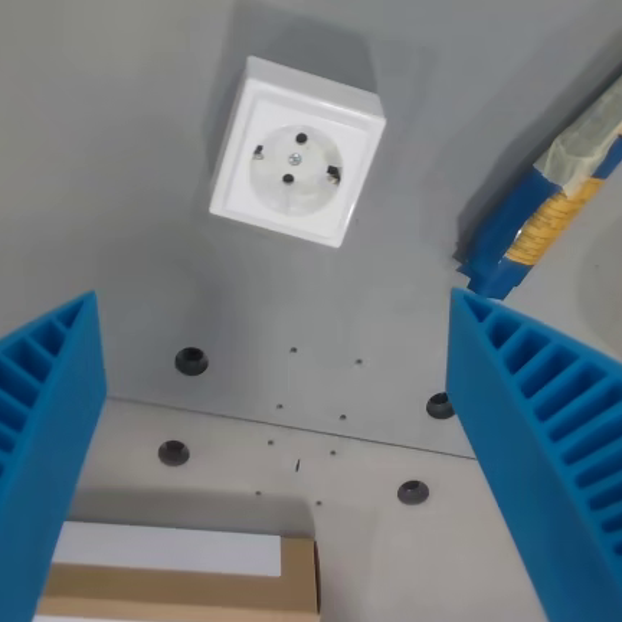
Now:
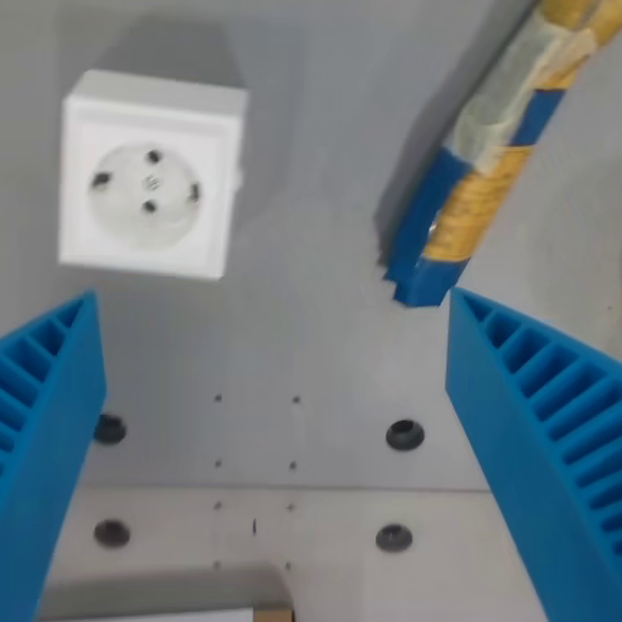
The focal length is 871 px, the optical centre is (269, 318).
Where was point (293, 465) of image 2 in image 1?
[342, 417]
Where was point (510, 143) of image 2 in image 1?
[593, 174]
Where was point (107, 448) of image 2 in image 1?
[187, 377]
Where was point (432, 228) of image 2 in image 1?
[518, 233]
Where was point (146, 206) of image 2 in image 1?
[285, 178]
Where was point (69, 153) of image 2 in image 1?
[241, 124]
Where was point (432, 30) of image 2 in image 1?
[540, 71]
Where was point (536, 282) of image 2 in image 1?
[578, 293]
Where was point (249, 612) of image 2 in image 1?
[277, 539]
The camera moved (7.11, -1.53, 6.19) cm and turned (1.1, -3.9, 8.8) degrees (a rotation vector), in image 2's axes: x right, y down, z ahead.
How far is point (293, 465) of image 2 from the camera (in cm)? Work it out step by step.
Same point in image 1: (342, 417)
Lens distortion: small
With the camera's turn undone = (342, 417) rotated by (-1.1, 3.9, -8.8) degrees = (418, 418)
Disparity in x = 418 − 293 = 125 px
Pixels from centre = 418 − 269 = 149 px
Depth = (focal length × move right − pixels from centre × move ahead) ÷ disparity = (871 × 7.11 − 149 × 6.19) ÷ 125 = (6192.81 − 922.31) ÷ 125 = 5270.5 ÷ 125 = 42.2 cm
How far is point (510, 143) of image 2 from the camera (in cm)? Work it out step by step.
Same point in image 1: (593, 174)
Lens distortion: small
With the camera's turn undone = (593, 174) rotated by (-1.1, 3.9, -8.8) degrees = (635, 134)
Disparity in x = 635 − 510 = 125 px
Pixels from centre = 635 − 269 = 366 px
Depth = (focal length × move right − pixels from centre × move ahead) ÷ disparity = (871 × 7.11 − 366 × 6.19) ÷ 125 = (6192.81 − 2265.54) ÷ 125 = 3927.27 ÷ 125 = 31.4 cm
